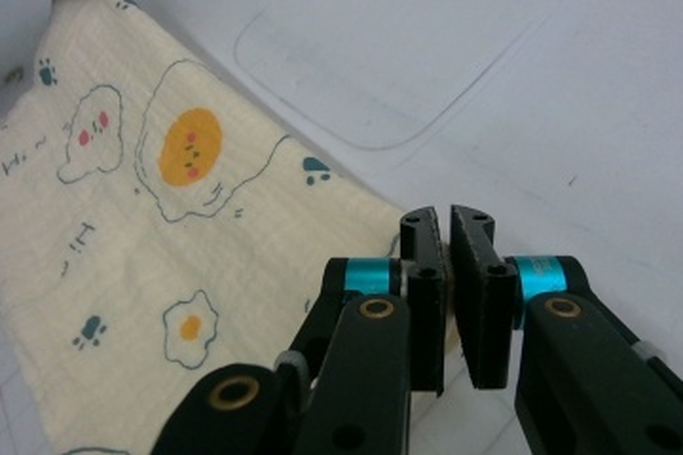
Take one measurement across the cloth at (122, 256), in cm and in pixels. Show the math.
Actual size ≈ 15.2 cm
Edge pixels: (26, 379), (245, 100)
Size in pixels = √((245 - 26)² + (379 - 100)²) = 355 px
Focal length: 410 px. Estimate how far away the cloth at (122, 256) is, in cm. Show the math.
Distance = focal length · actual size / size in pixels = 410 · 15.2 / 355 = 17.6 cm
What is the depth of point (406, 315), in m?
0.067
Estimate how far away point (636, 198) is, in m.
0.135
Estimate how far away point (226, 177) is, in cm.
18.3
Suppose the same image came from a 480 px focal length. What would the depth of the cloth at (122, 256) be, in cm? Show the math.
Distance = focal length · actual size / size in pixels = 480 · 15.2 / 355 = 20.6 cm
